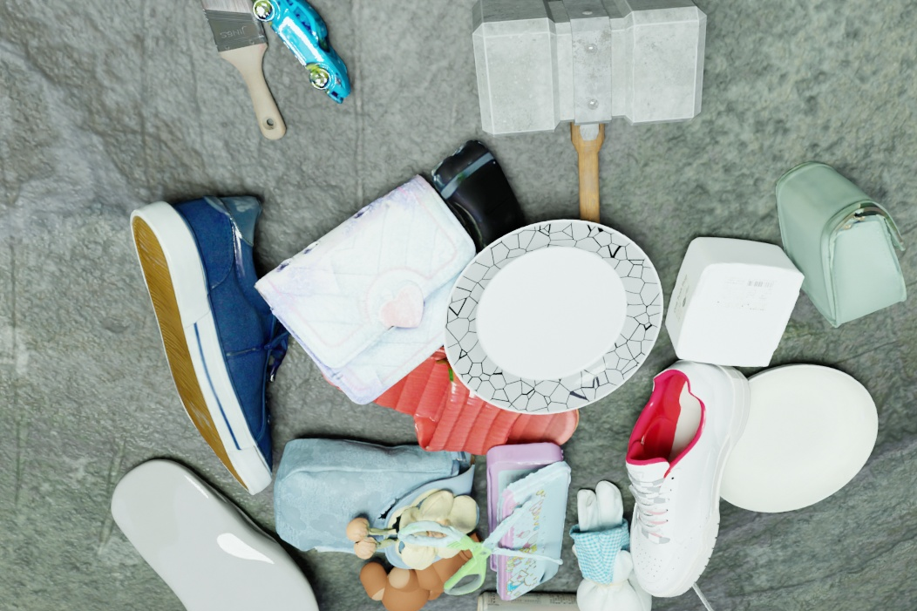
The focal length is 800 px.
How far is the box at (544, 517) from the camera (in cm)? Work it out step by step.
Edges: (526, 443), (531, 590)
True size across the line of sight ~ 14.7 cm
Apparent size = sqrt((531 - 526)**2 + (590 - 443)**2) = 147 px
Depth = focal length * true size / apparent size = 800 * 14.7 / 147 = 80.0 cm
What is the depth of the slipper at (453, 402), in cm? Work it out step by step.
Edges: (407, 373), (563, 443)
True size across the line of sight ~ 15.8 cm
Apparent size = sqrt((563 - 407)**2 + (443 - 373)**2) = 171 px
Depth = focal length * true size / apparent size = 800 * 15.8 / 171 = 73.9 cm
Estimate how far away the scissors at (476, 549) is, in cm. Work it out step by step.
Edges: (399, 530), (542, 498)
True size across the line of sight ~ 13.6 cm
Apparent size = sqrt((542 - 399)**2 + (530 - 498)**2) = 147 px
Depth = focal length * true size / apparent size = 800 * 13.6 / 147 = 74.0 cm
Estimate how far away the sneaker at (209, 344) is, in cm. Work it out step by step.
Edges: (192, 199), (256, 493)
True size across the line of sight ~ 26.4 cm
Apparent size = sqrt((256 - 192)**2 + (493 - 199)**2) = 301 px
Depth = focal length * true size / apparent size = 800 * 26.4 / 301 = 70.2 cm
